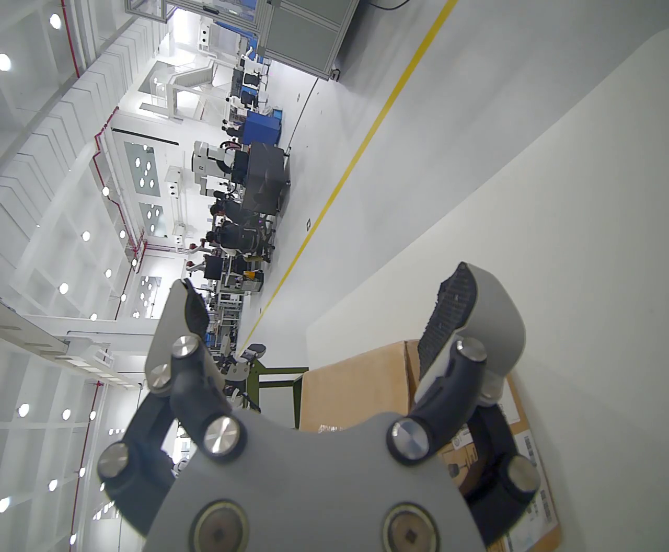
The image puts the box at 355,387 at a depth of 0.33 meters.
In the comparison between the surface at 539,497 and the surface at 315,148, the closer to the camera is the surface at 539,497.
Ranking the surface at 323,266 and the surface at 171,157 by depth, the farther comes out as the surface at 171,157.
Looking through the camera, the surface at 177,58 is about 5.35 meters away.
The real-world distance between the surface at 539,497 and the surface at 323,266 is approximately 2.15 meters.
From where the picture was taken, the surface at 89,235 is about 5.16 meters away.
The surface at 151,75 is at a depth of 5.28 meters.
